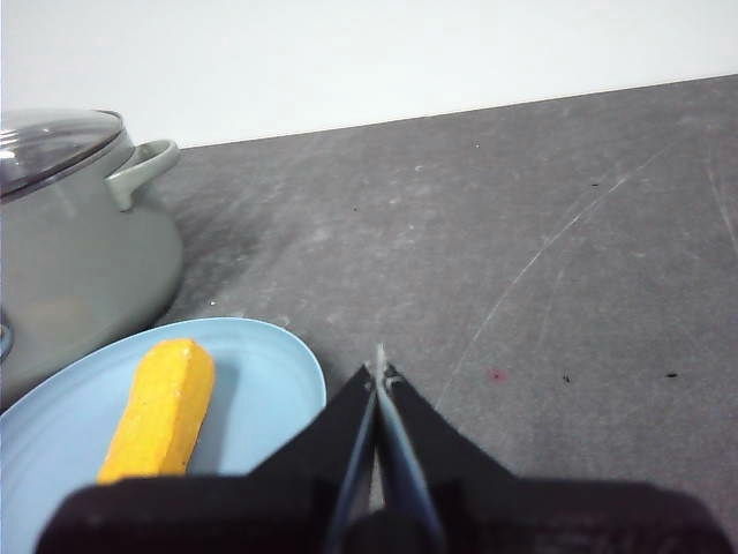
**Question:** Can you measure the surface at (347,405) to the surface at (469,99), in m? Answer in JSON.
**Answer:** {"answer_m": 0.694}

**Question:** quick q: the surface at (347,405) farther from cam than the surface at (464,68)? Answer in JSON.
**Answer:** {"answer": false}

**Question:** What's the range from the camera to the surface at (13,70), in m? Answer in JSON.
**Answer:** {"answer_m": 0.810}

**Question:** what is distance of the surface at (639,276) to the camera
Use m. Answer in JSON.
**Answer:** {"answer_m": 0.354}

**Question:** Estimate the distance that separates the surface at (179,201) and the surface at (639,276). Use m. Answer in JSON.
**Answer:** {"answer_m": 0.515}

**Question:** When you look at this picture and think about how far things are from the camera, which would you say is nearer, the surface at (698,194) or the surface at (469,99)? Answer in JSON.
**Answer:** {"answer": "surface at (698,194)"}

